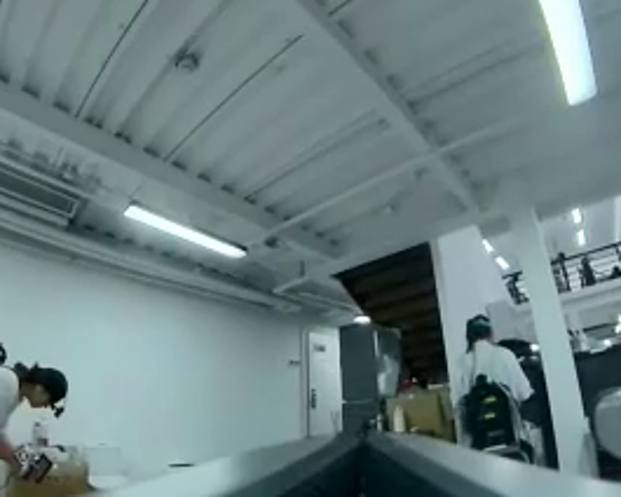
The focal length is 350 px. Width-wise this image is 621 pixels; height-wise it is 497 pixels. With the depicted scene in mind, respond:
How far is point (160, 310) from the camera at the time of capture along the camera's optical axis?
12.728 feet

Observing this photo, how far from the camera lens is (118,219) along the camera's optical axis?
134.44 inches

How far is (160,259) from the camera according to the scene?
3857 millimetres

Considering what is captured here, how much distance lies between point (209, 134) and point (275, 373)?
342.8cm

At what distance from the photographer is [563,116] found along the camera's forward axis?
6.844 feet

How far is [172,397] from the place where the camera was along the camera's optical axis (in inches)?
142.60

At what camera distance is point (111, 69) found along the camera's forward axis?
1887mm

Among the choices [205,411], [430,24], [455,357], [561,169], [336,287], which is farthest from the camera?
[336,287]

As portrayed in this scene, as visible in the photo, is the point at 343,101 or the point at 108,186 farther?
the point at 108,186

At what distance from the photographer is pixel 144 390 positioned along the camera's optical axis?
3440 millimetres

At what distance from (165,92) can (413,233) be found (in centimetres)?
239.2

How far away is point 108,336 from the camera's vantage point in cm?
337.3

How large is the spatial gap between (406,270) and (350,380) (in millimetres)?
1360

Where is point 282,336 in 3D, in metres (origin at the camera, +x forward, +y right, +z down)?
(5.069, -0.424, 1.274)

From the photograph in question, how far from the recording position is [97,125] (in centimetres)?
229.0

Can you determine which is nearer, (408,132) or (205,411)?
(408,132)

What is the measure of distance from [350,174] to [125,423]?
126.08 inches

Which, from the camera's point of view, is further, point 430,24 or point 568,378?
point 568,378

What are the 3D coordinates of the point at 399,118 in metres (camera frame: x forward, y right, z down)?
(1.994, 0.516, -0.784)

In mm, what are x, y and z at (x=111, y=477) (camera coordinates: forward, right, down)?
(2682, -1843, 2001)

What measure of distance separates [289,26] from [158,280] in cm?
308.6

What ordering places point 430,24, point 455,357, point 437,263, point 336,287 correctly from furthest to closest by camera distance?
point 336,287 → point 437,263 → point 455,357 → point 430,24

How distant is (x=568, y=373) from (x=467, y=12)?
8.054 ft
